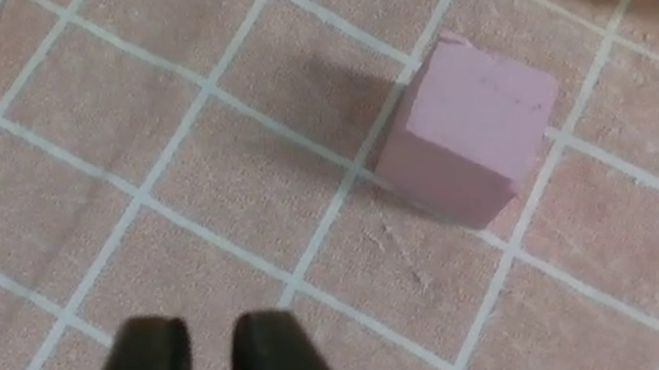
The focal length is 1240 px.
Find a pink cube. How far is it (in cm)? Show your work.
Pixel: (465, 135)
Endpoints: (434, 213), (500, 56)
Size in pixels = √((500 − 434)² + (213 − 56)²) = 170 px
True size ≈ 4.7 cm
Depth = focal length × true size / size in pixels = 1240 × 4.7 / 170 = 34.3 cm
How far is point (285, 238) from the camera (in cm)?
33.9
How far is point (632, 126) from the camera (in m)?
0.36
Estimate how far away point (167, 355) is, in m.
0.10
